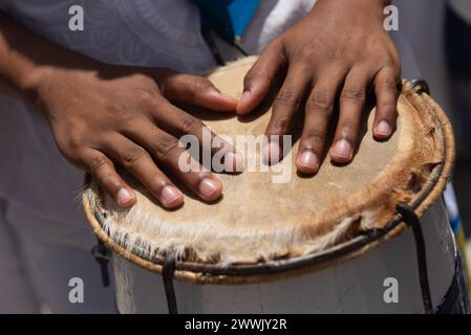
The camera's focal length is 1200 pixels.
range the white drum body at (318, 287) to the atabaque drum at (297, 227) (cm) ... 5
measured depth of the atabaque drum (cm) ... 100
the white drum body/pixel (347, 12) farther from lens ... pixel (347, 12)
Euclidean distance the drum rim at (300, 260) to pixel (162, 175) (cm) ... 15
real distance pixel (133, 105) to pixel (124, 271) (cm) ... 15
pixel (133, 105) z distance from camera (cm) ... 110
depth of the drum rim (cm) ... 98
depth reading for pixel (124, 271) (cm) ... 107
